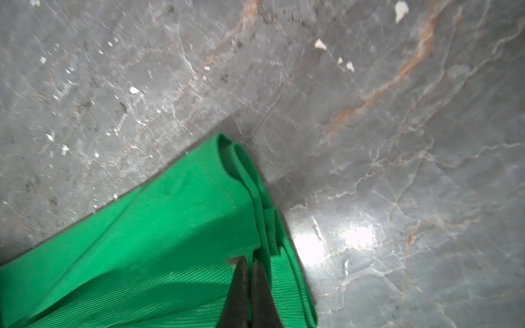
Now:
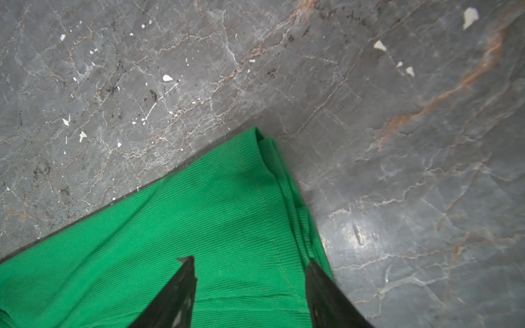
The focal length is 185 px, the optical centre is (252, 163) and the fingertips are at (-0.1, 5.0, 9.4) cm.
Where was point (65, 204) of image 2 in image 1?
[54, 214]
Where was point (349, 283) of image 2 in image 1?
[312, 276]
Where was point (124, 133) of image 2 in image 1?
[100, 144]
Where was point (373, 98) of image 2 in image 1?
[318, 95]
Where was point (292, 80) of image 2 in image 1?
[244, 83]
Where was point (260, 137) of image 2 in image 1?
[226, 143]
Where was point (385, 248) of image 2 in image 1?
[342, 241]
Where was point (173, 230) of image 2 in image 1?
[152, 234]
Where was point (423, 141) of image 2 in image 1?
[368, 133]
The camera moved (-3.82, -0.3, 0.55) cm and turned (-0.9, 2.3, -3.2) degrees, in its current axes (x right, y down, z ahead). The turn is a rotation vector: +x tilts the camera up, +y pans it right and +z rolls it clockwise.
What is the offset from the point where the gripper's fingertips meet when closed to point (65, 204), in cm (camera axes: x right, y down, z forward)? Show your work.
Match in image 1: (54, 214)
Lens distortion: small
Corrected for the turn = (54, 214) rotated by (0.9, -2.3, 3.2) degrees = (36, 201)
Parallax in x = 36 - 65 = -29 px
Pixels from centre = 36 - 252 = -216 px
Depth = (focal length · move right - pixels from centre · move ahead) / parallax = (185 · (-3.82) - (-216) · 0.55) / (-29) = (-706.7 - (-118.8)) / (-29) = -587.9 / (-29) = 20.3 cm
Right of the camera ≈ -20.6 cm
Down from the camera ≈ 4.2 cm
From the fingertips = (right, down, depth) - fingertips = (-20.6, 4.2, 20.3) - (-0.1, 5.0, 9.4) = (-20.5, -0.8, 10.9) cm
Would the fingertips close on that exact spot? no
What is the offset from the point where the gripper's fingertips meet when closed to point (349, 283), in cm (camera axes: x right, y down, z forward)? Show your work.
Match in image 1: (312, 276)
Lens distortion: small
Corrected for the turn = (312, 276) rotated by (0.9, -2.3, 3.2) degrees = (297, 274)
Parallax in x = 297 - 349 = -52 px
Pixels from centre = 297 - 252 = 45 px
Depth = (focal length · move right - pixels from centre · move ahead) / parallax = (185 · (-3.82) - 45 · 0.55) / (-52) = (-706.7 - 24.75) / (-52) = -731.45 / (-52) = 14.1 cm
Right of the camera ≈ 7.4 cm
Down from the camera ≈ 8.6 cm
From the fingertips = (right, down, depth) - fingertips = (7.4, 8.6, 14.1) - (-0.1, 5.0, 9.4) = (7.5, 3.6, 4.7) cm
Would the fingertips close on that exact spot? no
